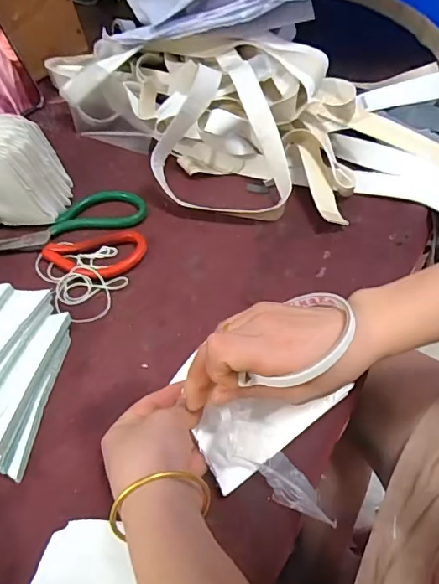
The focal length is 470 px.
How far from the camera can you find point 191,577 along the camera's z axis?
0.672ft

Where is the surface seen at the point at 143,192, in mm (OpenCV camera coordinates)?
(-81, -106, 537)

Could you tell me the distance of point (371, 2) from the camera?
64.0 centimetres

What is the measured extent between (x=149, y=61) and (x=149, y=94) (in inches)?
1.85

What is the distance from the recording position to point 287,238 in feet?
1.57

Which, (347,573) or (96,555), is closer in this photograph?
(96,555)

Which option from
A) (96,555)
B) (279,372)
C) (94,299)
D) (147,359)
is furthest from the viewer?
(94,299)

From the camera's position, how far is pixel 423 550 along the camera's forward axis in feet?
1.19

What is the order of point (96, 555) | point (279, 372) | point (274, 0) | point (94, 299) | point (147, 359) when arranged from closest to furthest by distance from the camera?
1. point (279, 372)
2. point (96, 555)
3. point (147, 359)
4. point (94, 299)
5. point (274, 0)

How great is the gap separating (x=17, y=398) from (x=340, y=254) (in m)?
0.31

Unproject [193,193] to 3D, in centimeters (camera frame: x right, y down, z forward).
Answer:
(-2.7, -10.4, 53.2)

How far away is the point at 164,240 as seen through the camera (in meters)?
0.50

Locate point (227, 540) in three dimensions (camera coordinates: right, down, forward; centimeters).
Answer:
(0.5, 18.0, 32.3)

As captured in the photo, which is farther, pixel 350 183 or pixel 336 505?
pixel 336 505

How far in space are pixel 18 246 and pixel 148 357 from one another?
0.20 metres

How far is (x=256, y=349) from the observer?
0.28m

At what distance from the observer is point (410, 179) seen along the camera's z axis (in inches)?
19.42

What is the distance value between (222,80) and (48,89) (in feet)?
1.02

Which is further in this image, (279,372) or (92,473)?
(92,473)

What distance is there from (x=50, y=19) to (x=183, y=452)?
0.63 m

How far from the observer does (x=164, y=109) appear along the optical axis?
0.54 m

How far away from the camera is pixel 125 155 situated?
58.8 cm

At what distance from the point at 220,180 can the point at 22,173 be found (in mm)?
201
